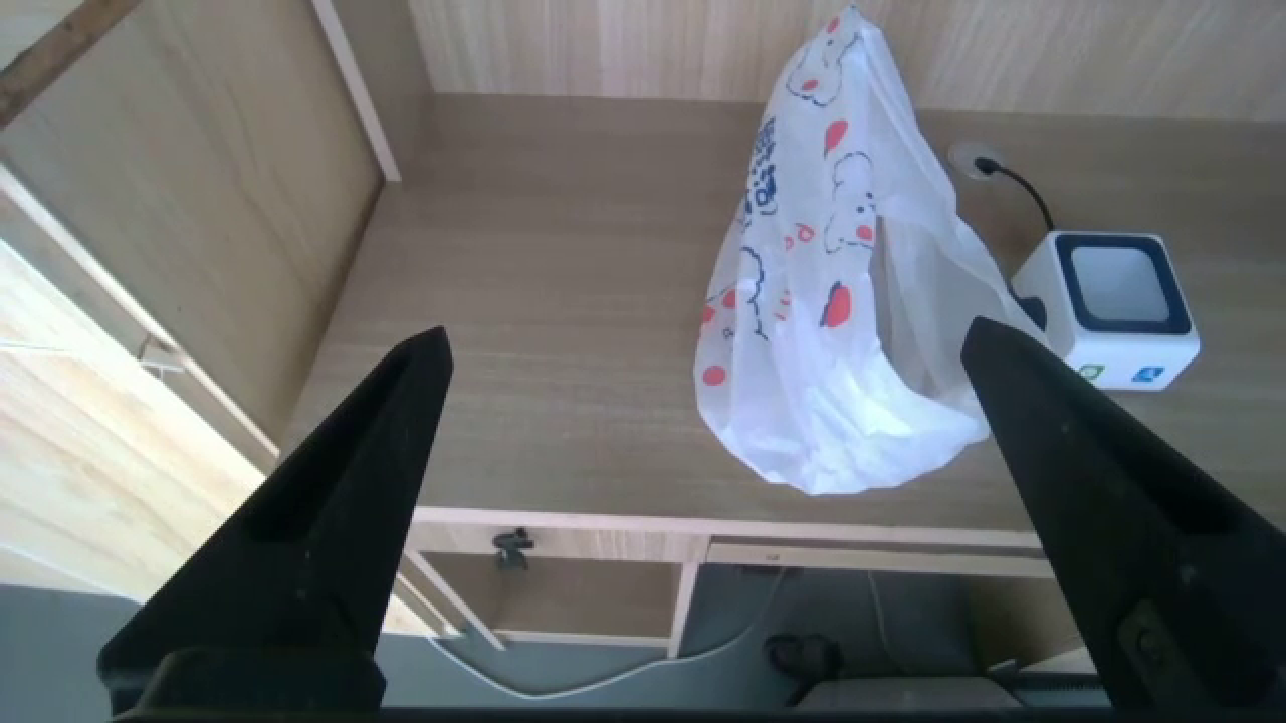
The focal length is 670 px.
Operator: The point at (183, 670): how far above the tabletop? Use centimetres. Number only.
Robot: 36.8
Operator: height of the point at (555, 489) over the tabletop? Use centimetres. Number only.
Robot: 0.0
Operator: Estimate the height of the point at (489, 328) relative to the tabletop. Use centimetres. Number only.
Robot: 0.0
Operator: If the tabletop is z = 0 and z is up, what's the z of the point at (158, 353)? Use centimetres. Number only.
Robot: 10.0
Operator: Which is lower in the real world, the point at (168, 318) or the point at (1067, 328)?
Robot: point at (1067, 328)
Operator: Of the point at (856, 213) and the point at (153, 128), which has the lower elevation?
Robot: point at (856, 213)
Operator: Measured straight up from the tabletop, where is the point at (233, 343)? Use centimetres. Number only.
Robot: 5.6
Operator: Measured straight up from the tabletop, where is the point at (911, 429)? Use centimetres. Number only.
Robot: 8.5
